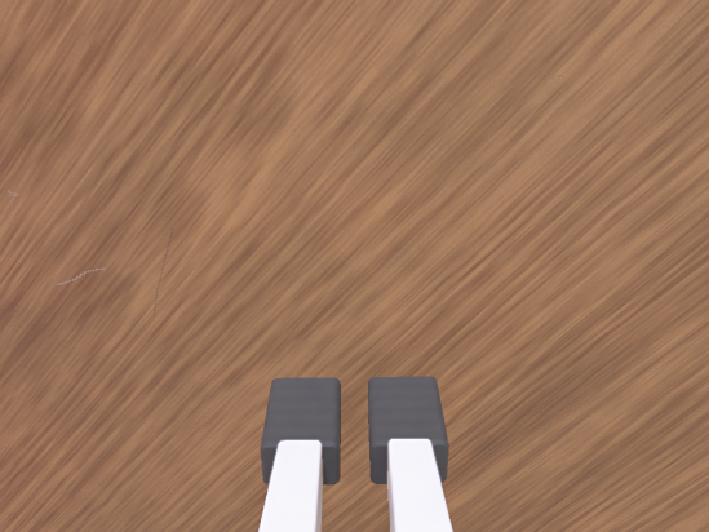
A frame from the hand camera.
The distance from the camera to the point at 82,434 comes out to 36.2 cm.
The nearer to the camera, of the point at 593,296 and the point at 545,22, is the point at 545,22.
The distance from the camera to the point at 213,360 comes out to 33.7 cm.
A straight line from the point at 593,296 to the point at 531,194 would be 6.3 cm long.
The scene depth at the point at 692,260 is 30.8 cm.
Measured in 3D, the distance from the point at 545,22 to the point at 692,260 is 13.2 cm.
